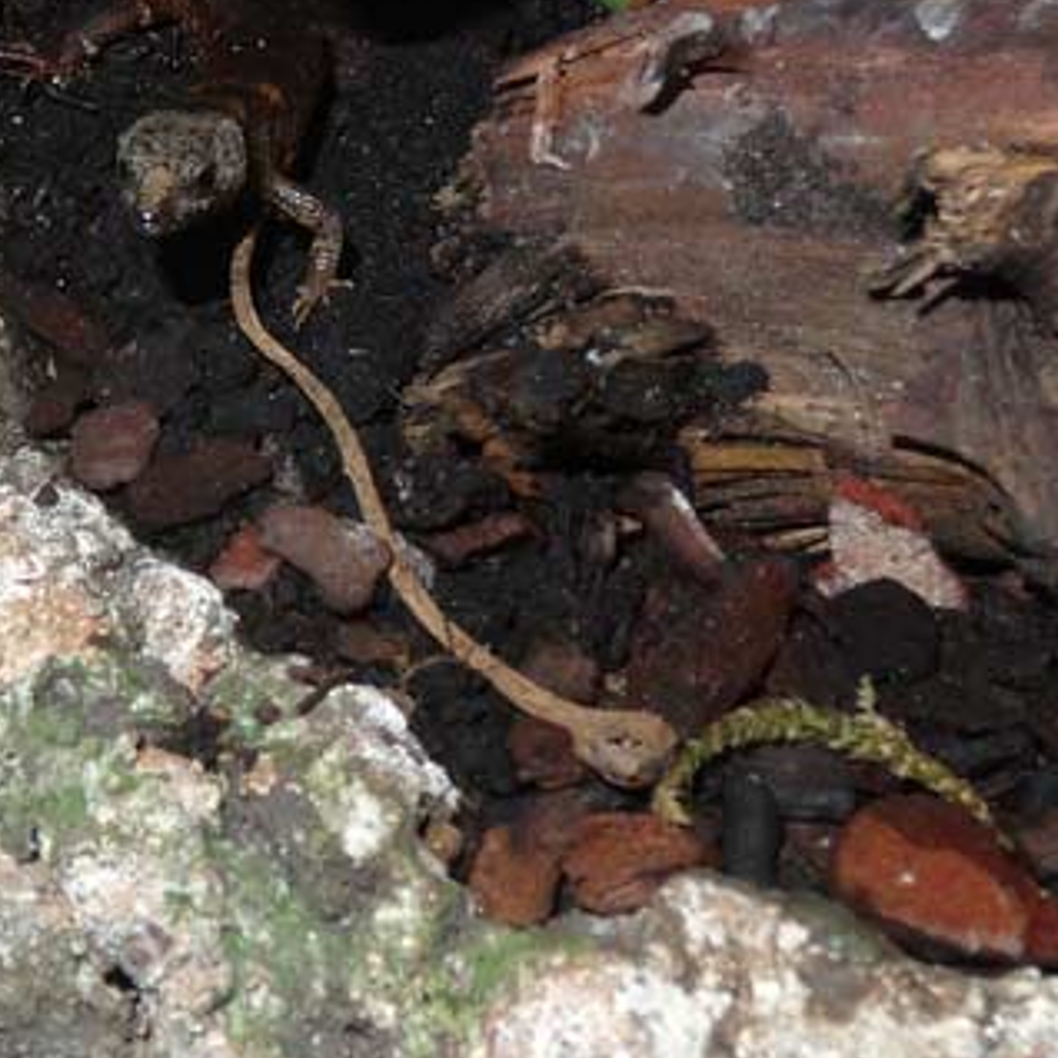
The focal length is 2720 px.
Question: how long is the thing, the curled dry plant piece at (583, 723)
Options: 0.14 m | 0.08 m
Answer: 0.08 m

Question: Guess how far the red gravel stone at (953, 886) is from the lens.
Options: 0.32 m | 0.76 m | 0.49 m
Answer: 0.32 m

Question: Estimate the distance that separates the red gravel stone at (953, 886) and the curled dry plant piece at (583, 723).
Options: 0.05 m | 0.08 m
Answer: 0.05 m

